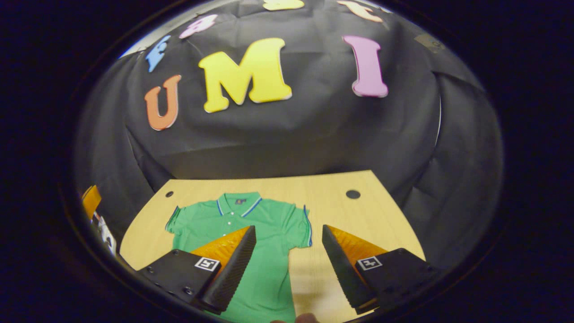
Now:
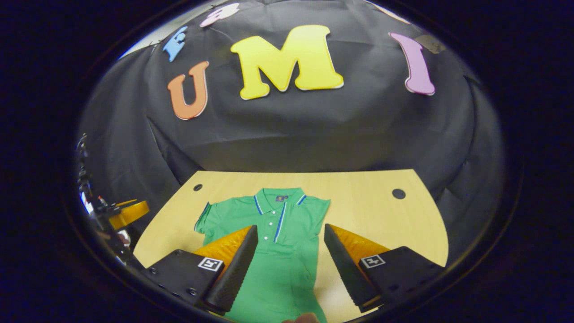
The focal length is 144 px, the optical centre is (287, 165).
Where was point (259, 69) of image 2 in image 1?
[220, 84]
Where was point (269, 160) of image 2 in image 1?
[230, 167]
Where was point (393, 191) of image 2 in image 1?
[348, 192]
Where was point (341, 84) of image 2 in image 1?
[290, 95]
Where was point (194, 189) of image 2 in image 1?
[166, 195]
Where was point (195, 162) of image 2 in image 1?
[167, 171]
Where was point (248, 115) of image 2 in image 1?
[211, 126]
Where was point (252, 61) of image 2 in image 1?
[215, 77]
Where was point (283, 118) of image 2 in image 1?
[239, 128]
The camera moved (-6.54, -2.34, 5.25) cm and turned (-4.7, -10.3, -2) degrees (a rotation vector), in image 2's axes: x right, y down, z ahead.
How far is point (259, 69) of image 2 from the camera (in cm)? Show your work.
In image 1: (220, 84)
Lens distortion: too large to triangulate
Depth by eye ~ 36.7 cm
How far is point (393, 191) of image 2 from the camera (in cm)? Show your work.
In image 1: (348, 192)
Lens distortion: too large to triangulate
Depth by eye ~ 39.2 cm
